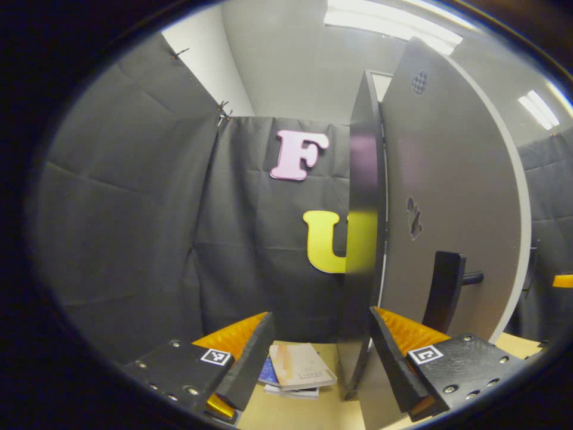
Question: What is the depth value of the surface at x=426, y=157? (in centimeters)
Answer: Around 19.9 cm

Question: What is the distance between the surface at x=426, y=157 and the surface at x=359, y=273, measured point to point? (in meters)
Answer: Around 0.326 m

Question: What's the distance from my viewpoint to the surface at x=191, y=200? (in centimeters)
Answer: Around 83.8 cm

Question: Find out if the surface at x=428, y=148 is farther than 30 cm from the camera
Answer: No

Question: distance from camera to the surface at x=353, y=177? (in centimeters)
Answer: Around 55.6 cm

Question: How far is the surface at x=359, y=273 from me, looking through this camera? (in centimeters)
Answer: Around 40.7 cm

